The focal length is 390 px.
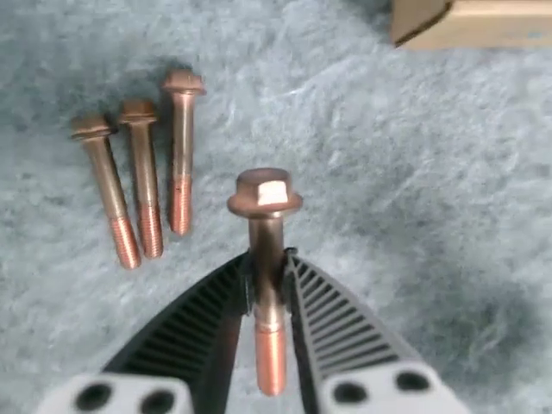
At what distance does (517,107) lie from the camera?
180 mm

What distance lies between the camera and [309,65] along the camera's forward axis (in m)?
0.175

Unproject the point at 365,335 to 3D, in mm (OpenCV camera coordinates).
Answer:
(20, 30, 89)

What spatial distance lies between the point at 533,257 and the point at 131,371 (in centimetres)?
19.4

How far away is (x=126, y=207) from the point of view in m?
0.187

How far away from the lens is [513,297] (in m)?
0.198

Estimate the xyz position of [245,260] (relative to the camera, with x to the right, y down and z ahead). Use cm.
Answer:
(-1.0, 1.8, 12.7)

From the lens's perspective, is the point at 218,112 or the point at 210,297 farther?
the point at 218,112

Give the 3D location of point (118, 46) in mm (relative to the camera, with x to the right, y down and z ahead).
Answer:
(-70, -71, 173)

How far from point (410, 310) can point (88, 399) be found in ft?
0.543

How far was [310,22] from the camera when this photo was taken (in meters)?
0.171

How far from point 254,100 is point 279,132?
0.018m

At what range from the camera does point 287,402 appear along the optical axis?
211mm

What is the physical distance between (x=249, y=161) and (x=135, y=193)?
0.057 metres

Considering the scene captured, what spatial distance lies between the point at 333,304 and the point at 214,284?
0.036 meters

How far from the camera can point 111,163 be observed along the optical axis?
17.8cm

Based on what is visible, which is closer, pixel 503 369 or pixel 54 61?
pixel 54 61

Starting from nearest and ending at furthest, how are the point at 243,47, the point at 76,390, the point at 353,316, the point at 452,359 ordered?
1. the point at 76,390
2. the point at 353,316
3. the point at 243,47
4. the point at 452,359

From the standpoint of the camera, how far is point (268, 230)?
122 millimetres

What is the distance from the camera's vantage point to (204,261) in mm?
195

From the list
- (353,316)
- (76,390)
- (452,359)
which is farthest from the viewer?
(452,359)

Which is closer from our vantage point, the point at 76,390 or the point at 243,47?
the point at 76,390

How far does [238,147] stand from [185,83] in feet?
0.120
